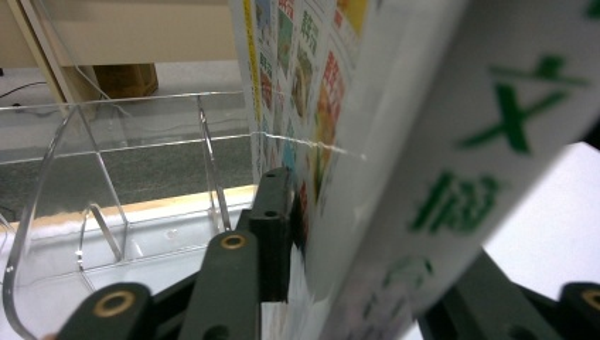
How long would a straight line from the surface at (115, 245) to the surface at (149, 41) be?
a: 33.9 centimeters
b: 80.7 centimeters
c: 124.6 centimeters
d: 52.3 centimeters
c
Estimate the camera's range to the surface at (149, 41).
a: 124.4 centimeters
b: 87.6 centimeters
a
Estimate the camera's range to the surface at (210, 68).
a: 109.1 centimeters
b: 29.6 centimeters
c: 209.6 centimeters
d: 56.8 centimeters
c
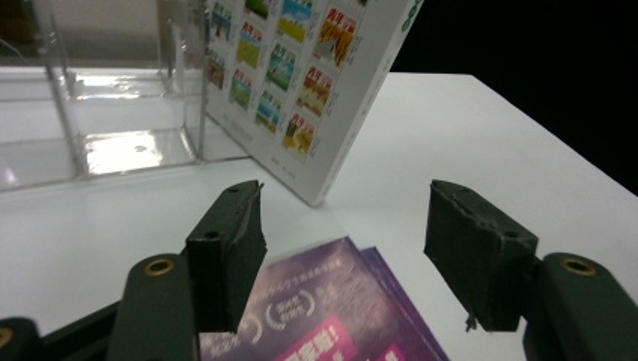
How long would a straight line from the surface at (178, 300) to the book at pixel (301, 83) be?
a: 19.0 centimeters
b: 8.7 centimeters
a
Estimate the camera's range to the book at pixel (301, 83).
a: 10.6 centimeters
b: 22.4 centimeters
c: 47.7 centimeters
b
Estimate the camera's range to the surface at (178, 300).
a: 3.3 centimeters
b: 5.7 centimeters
b
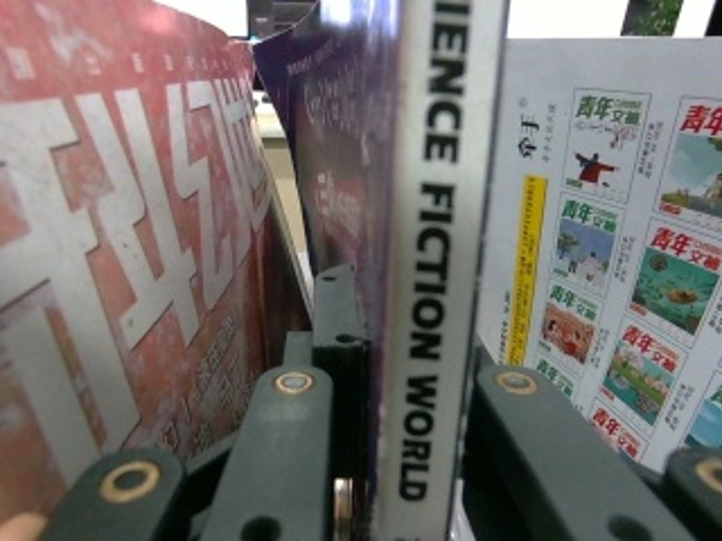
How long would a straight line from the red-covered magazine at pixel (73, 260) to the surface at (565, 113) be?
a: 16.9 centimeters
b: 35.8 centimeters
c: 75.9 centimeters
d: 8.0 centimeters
a
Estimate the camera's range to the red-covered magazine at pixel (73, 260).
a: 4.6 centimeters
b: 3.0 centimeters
a
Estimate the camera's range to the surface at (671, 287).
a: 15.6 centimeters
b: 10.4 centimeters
a
